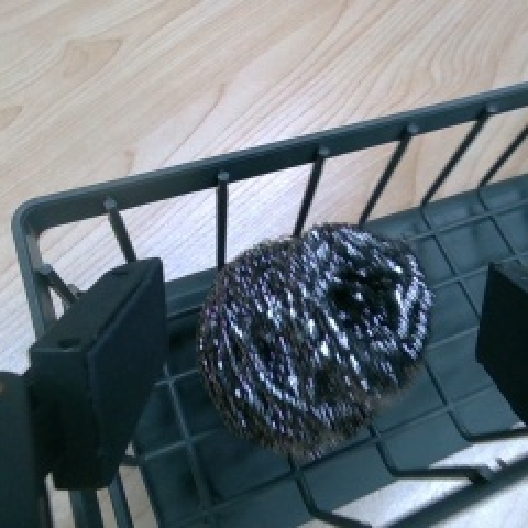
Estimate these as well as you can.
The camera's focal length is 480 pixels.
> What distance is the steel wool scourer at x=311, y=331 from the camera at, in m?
The depth is 0.100 metres.
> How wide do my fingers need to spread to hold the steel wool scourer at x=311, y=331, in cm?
5.8 centimetres
